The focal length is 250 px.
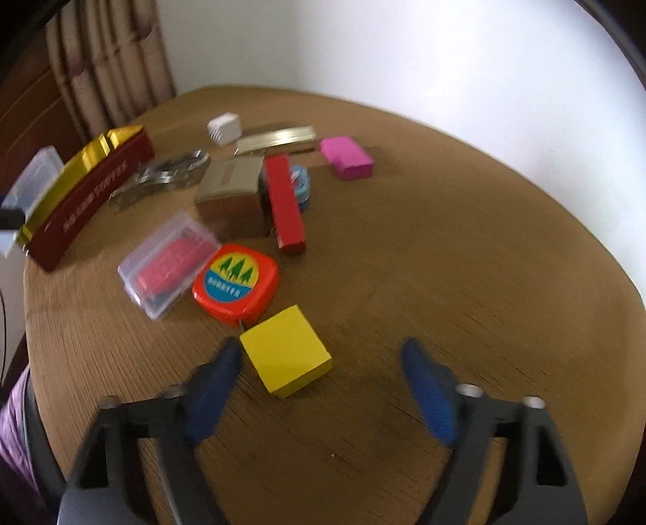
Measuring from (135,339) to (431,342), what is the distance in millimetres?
180

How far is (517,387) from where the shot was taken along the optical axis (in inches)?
3.93

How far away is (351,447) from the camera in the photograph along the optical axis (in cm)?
9.5

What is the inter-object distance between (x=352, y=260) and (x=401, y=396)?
0.282ft

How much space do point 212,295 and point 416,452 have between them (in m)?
0.138

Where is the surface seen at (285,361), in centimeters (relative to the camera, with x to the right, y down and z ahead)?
(-1.6, 3.9, 10.0)

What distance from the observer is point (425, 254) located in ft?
0.512

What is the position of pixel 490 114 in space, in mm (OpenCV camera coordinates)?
(217, -201, 214)

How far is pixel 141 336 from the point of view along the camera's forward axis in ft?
0.405

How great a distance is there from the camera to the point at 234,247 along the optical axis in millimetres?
152

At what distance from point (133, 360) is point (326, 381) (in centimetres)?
11.9

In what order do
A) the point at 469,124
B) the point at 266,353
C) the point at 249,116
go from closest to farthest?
the point at 266,353, the point at 469,124, the point at 249,116

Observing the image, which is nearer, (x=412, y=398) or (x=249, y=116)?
(x=412, y=398)

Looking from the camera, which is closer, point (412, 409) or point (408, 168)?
point (412, 409)

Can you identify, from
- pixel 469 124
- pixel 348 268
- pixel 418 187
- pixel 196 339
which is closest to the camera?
pixel 196 339

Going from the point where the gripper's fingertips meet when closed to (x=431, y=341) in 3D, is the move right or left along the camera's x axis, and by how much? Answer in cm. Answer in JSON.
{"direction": "right", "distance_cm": 5.9}

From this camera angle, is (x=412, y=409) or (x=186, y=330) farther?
(x=186, y=330)

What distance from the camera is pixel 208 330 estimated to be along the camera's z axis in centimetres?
13.2

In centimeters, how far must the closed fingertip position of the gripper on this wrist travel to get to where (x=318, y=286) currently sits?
3.2

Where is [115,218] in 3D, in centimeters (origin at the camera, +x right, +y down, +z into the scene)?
(-21.6, -5.4, 18.8)

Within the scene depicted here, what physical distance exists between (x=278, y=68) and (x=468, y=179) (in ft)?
1.391

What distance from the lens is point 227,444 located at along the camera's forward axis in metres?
0.094

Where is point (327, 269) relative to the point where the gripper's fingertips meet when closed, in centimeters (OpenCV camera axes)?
(0.2, -3.7, 2.2)

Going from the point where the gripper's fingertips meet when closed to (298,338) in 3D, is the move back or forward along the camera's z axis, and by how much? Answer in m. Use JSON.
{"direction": "back", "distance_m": 0.023}

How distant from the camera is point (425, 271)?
14.8 cm

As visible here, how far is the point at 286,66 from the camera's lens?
1.175 feet

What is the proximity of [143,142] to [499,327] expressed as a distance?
43.7 cm
